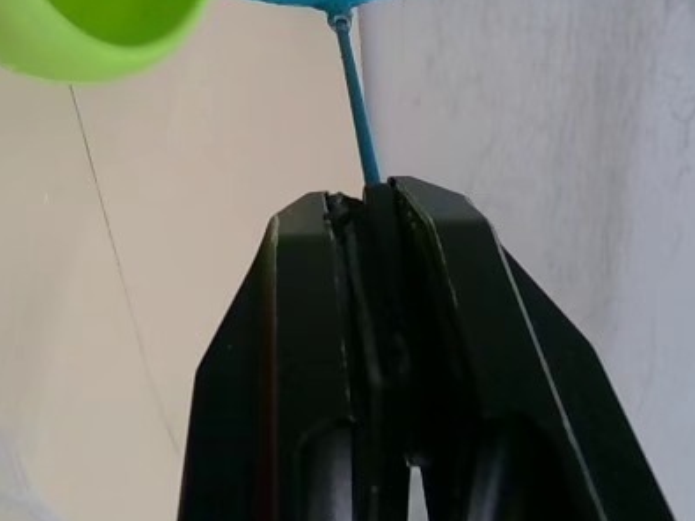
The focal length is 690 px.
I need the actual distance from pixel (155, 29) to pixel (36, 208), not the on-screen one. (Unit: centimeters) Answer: About 11.0 centimeters.
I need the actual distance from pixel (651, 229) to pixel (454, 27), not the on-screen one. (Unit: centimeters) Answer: About 27.5 centimeters.
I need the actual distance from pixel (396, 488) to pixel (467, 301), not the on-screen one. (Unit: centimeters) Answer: About 2.0 centimeters.
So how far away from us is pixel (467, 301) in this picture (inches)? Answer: That's 2.6 inches.
